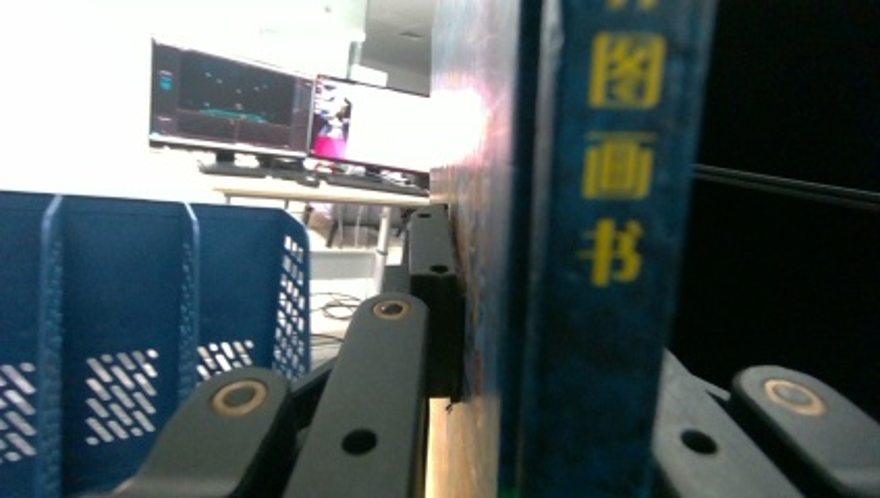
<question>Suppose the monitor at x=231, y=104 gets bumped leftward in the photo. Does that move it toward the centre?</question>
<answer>No</answer>
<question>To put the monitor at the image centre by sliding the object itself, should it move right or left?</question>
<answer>Right</answer>
